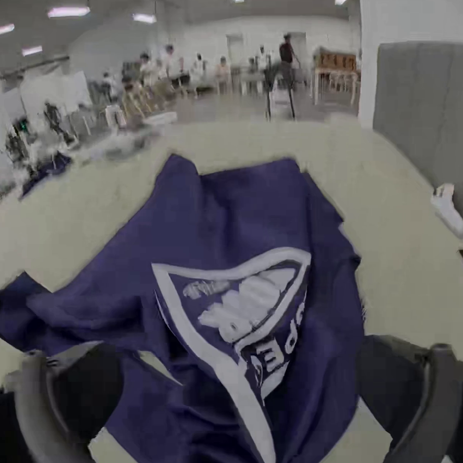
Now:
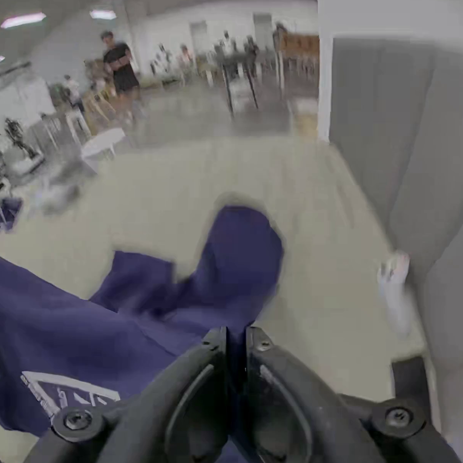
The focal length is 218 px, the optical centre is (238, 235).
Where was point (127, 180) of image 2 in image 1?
[199, 138]
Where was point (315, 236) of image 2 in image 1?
[378, 174]
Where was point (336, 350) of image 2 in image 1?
[416, 239]
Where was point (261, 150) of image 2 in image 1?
[319, 127]
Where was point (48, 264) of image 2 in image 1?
[116, 189]
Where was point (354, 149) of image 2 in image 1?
[397, 127]
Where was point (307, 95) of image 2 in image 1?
[341, 109]
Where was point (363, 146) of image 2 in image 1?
[405, 122]
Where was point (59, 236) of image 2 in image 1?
[127, 171]
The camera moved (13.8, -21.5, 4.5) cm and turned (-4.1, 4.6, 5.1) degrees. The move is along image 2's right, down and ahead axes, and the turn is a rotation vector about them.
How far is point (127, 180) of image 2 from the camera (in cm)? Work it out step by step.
Match in image 1: (199, 138)
Lens distortion: too large to triangulate
Depth by eye ≈ 68.0 cm
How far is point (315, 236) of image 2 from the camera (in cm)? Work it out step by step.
Match in image 1: (378, 174)
Lens distortion: too large to triangulate
Depth by eye ≈ 42.6 cm
